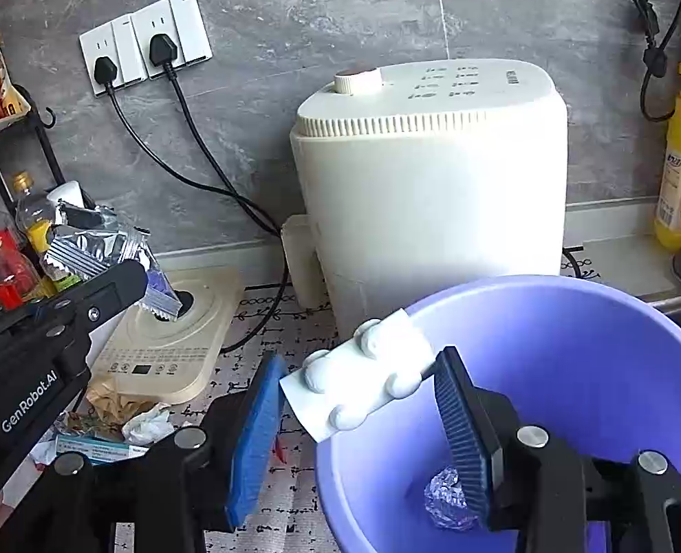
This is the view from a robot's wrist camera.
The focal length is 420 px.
Q: Tell me how far into the scene the point at (42, 363) sits, measured from the camera. In centimetres, please.
A: 9 cm
Q: How far is the point at (42, 363) from the point at (322, 323), in centimetres?
A: 40 cm
Q: is the point at (433, 478) behind the point at (284, 190) depth-wise
(Y/N)
A: N
Q: Camera distance of the point at (322, 323), in centimetres?
A: 49 cm
Q: So how far is the point at (468, 36) from the point at (433, 478), in centimetres?
A: 42 cm
